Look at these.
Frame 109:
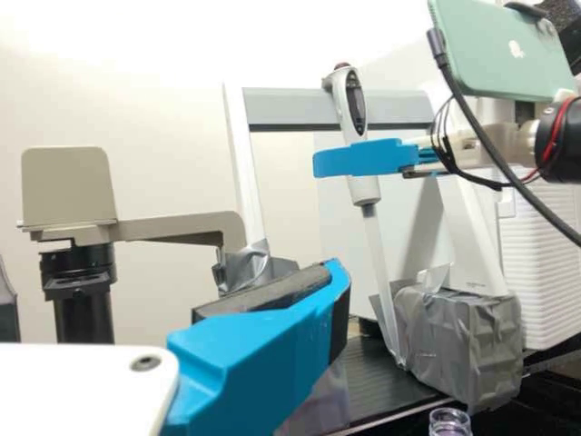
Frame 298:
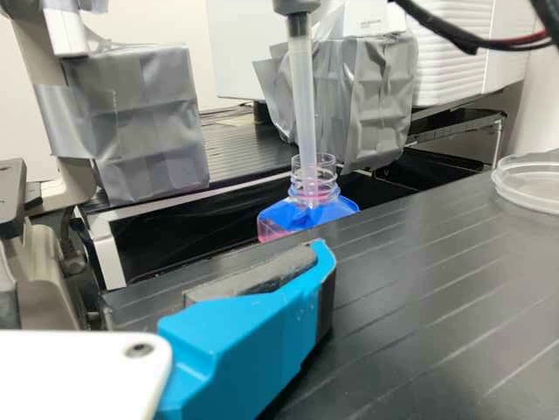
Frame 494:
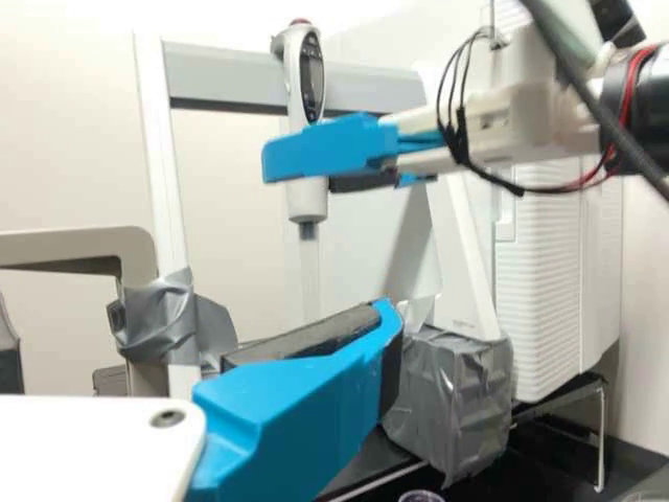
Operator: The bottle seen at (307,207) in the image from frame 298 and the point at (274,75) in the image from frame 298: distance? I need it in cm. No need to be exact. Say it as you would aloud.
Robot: twenty-seven centimetres
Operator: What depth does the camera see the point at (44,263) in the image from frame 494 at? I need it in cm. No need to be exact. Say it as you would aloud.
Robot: twenty-nine centimetres
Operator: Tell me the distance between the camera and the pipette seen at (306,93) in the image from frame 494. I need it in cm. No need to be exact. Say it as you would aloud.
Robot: thirty-nine centimetres
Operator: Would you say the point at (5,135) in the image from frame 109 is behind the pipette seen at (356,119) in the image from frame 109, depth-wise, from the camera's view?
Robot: yes
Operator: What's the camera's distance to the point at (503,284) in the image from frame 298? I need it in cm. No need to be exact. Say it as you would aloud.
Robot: eighteen centimetres
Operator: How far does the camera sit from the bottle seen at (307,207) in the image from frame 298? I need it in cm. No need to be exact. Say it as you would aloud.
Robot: twenty-eight centimetres
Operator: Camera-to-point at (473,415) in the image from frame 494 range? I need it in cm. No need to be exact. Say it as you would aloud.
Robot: forty-two centimetres
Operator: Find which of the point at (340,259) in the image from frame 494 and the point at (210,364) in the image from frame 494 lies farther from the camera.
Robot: the point at (340,259) in the image from frame 494
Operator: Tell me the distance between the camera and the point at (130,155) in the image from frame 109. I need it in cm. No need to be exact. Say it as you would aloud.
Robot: one hundred three centimetres
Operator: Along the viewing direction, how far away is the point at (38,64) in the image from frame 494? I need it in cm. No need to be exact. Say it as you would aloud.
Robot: eighty-eight centimetres
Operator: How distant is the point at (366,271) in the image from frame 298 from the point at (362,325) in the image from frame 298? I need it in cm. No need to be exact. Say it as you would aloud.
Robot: four centimetres
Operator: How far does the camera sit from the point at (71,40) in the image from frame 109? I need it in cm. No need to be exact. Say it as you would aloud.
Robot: one hundred one centimetres
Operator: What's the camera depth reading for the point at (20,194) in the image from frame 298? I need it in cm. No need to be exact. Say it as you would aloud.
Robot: twenty-nine centimetres
